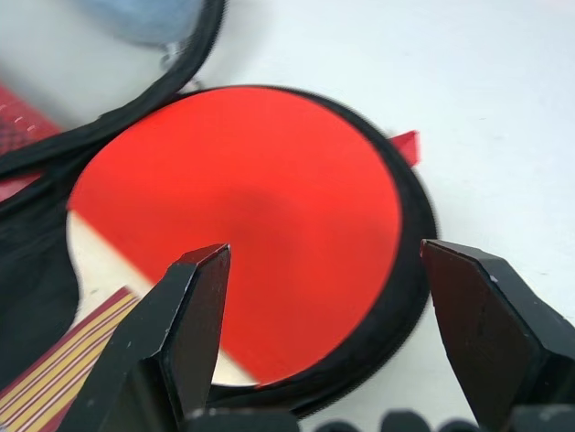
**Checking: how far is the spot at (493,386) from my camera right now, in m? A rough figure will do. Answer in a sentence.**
The spot at (493,386) lies at roughly 0.07 meters from the camera.

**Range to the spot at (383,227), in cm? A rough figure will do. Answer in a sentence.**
The spot at (383,227) is at a depth of 17 centimeters.

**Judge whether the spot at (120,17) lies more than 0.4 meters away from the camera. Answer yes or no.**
no

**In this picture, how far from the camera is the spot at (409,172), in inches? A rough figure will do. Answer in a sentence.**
The spot at (409,172) appears at a camera distance of 8 inches.

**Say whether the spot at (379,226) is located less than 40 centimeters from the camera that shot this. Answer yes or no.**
yes

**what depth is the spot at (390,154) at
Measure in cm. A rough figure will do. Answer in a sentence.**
The range from the camera to the spot at (390,154) is 21 centimeters.

